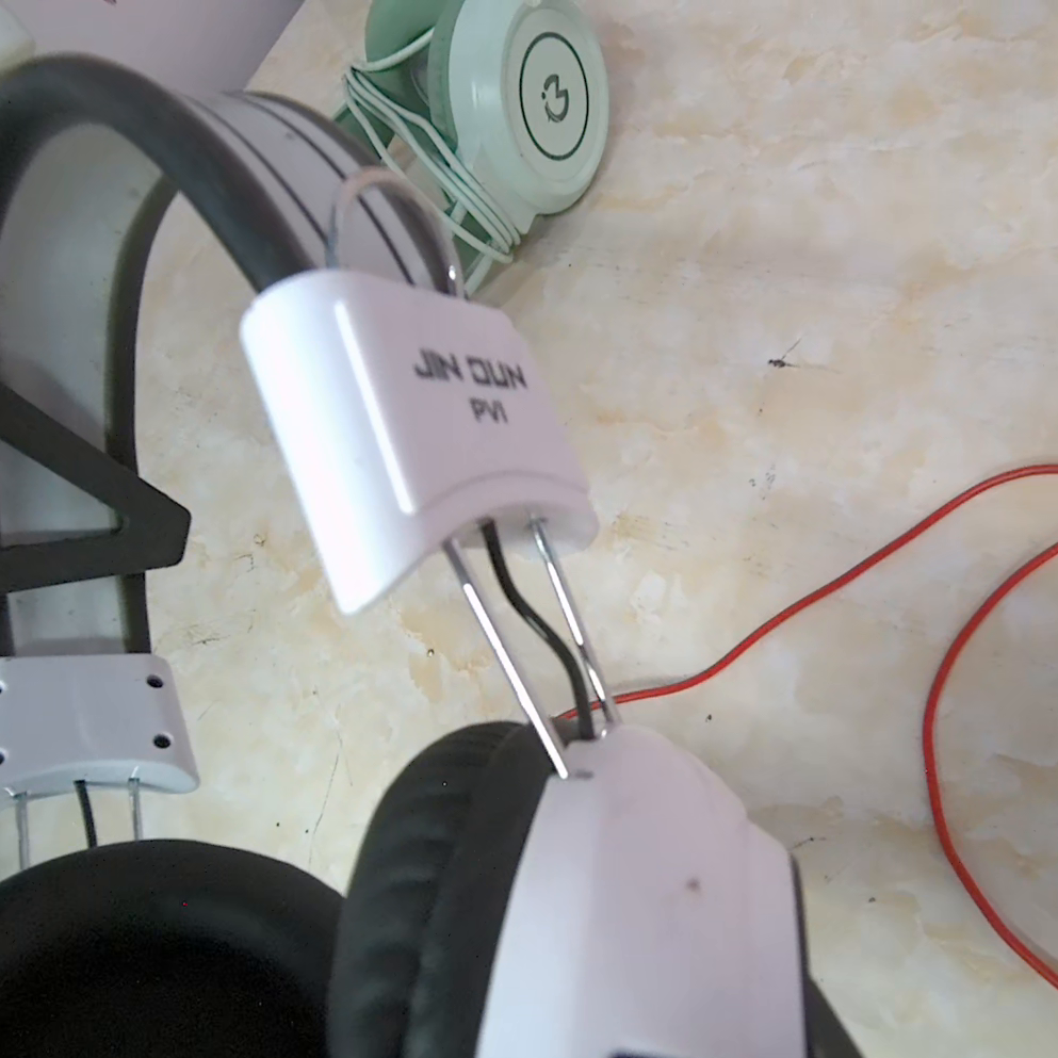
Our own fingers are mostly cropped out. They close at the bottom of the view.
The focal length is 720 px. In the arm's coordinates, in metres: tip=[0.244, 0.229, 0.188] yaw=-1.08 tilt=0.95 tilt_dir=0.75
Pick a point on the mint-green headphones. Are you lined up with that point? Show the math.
Mint-green headphones: pixel (519, 99)
Spot straight below the gripper: (618, 1015)
Gap right in the image: about -0.081 m
Gap up in the image: about 0.365 m
Image right, in the arm's axes = (cos(yaw), sin(yaw)) = (cos(-1.08), sin(-1.08)) = (0.471, -0.882)
Image up, in the arm's axes = (-sin(yaw), cos(yaw)) = (0.882, 0.471)
Move = gap right * image right + gap up * image up = -0.081 * (0.471, -0.882) + 0.365 * (0.882, 0.471) = (0.284, 0.243) m
Goal = tip + move = (0.244, 0.229) + (0.284, 0.243) = (0.528, 0.472) m
Distance to move = sqrt(0.284^2 + 0.243^2) = 0.374 m
Lined up (within 0.02 m)? 0.374 >= 0.02, so no
